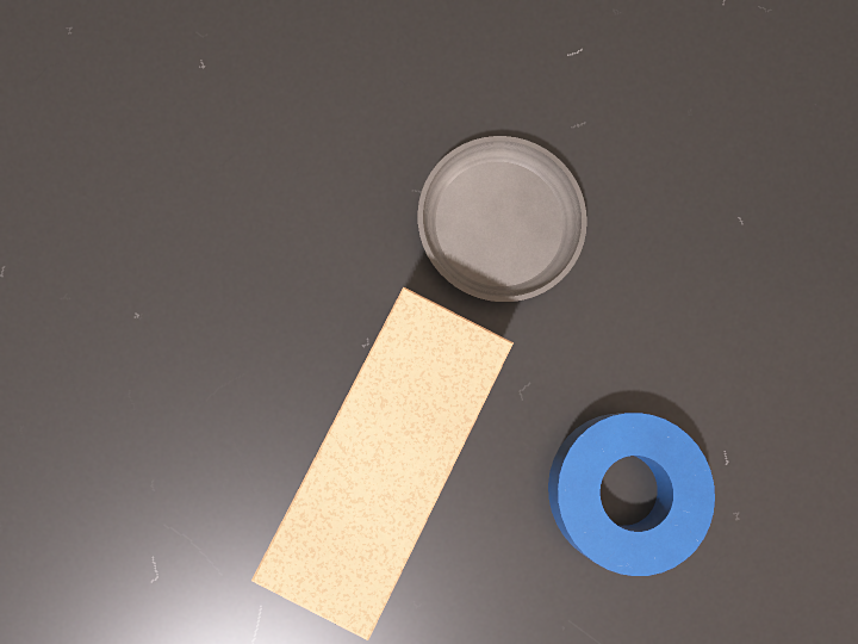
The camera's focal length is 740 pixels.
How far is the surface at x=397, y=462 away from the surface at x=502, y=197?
13.7 centimeters

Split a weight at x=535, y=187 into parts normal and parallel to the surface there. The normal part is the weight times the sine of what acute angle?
90°

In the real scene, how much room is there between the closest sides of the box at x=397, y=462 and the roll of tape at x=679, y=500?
4.5 centimeters

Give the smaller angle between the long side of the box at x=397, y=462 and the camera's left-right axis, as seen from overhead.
63°

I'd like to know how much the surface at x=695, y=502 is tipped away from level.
0°

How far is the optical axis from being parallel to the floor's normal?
8°

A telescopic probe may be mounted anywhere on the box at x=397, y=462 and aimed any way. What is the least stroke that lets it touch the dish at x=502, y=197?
1.7 centimeters

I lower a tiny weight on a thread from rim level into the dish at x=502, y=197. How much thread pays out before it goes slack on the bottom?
1.0 centimeters

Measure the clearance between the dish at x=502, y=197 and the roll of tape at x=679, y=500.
6.1 centimeters

